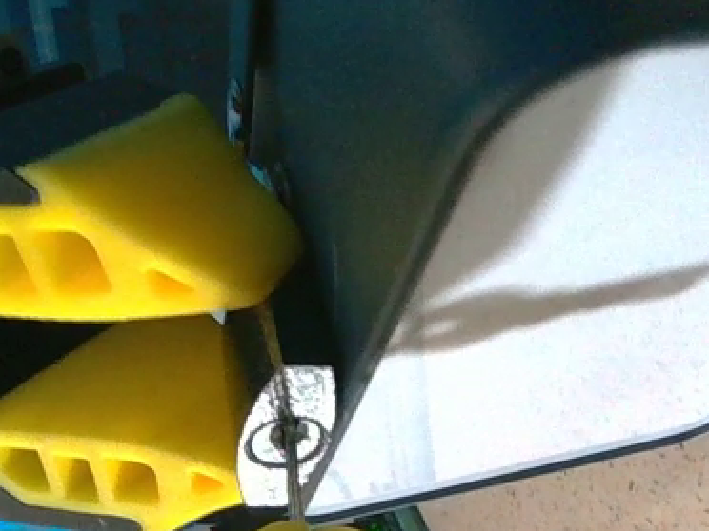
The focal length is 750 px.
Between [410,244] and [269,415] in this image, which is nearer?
[410,244]

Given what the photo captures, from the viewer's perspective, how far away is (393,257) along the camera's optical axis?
83mm

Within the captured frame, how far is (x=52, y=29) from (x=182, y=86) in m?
0.125

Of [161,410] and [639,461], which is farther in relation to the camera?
[639,461]

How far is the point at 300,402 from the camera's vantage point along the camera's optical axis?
0.345 ft

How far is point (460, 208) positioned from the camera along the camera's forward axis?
72mm

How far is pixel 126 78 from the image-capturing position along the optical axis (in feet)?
0.446

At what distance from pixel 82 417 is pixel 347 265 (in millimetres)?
62

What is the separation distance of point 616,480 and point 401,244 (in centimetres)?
22.4

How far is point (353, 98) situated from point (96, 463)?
0.082 meters

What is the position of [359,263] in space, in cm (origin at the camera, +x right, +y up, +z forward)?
(0.0, 0.0, 9.4)

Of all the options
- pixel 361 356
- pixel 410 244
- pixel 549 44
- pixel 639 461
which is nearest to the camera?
pixel 549 44

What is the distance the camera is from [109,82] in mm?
136

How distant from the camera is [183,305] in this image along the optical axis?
10.9 centimetres

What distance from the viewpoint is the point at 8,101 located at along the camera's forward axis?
0.152 meters

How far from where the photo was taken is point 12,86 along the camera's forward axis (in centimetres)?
15.4

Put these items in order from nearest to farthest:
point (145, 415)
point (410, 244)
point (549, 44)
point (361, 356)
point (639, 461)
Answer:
point (549, 44) → point (410, 244) → point (361, 356) → point (145, 415) → point (639, 461)

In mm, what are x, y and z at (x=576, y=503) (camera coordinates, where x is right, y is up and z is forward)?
(88, -95, 300)

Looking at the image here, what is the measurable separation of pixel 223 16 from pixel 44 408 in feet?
2.049

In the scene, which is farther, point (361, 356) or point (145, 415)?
point (145, 415)

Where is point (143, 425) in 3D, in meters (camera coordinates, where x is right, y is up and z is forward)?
(-0.036, -0.028, 0.125)

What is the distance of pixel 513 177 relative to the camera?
69 millimetres

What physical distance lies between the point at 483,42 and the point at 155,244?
6.1cm
